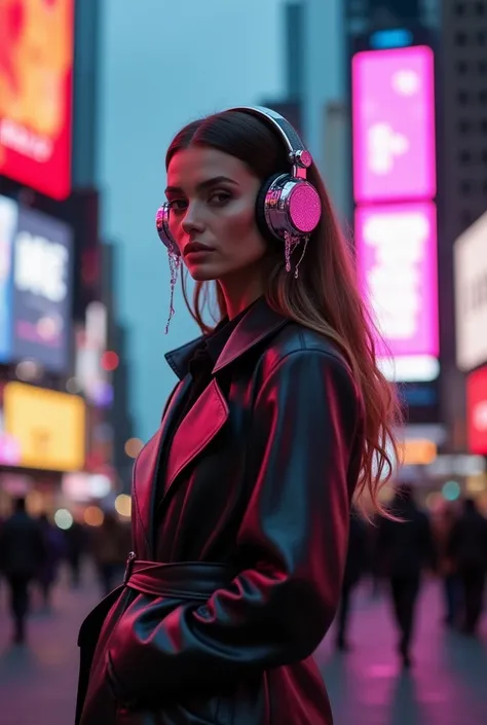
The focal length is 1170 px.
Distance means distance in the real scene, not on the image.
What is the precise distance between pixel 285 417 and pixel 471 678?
28.2 ft

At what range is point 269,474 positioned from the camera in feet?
5.98

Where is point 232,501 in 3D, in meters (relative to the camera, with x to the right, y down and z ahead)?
(-0.02, 0.22, 1.91)

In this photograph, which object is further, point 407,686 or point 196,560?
point 407,686

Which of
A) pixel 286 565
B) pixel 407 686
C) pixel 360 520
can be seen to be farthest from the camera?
pixel 360 520

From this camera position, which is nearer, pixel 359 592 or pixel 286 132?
pixel 286 132

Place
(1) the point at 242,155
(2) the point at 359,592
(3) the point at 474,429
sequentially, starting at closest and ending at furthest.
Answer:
(1) the point at 242,155
(2) the point at 359,592
(3) the point at 474,429

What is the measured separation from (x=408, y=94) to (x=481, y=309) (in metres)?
10.5

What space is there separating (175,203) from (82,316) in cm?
7477

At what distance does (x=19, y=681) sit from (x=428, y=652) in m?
4.52

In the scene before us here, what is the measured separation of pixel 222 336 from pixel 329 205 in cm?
33

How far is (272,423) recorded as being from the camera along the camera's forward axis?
1860 mm

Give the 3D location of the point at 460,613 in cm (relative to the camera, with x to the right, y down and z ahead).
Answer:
(285, 329, 1543)

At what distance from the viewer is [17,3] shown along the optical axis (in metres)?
41.6

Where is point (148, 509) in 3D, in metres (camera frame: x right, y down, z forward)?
(-0.16, 0.25, 2.03)

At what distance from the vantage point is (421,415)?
127 feet

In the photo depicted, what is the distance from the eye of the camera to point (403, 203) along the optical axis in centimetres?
3653

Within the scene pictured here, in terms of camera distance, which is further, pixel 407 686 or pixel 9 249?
pixel 9 249

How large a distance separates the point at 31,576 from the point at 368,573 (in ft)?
56.5

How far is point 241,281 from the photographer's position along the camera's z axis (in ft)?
7.25

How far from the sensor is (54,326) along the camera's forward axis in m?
43.2

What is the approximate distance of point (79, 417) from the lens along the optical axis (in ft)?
164

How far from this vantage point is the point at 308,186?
2162mm
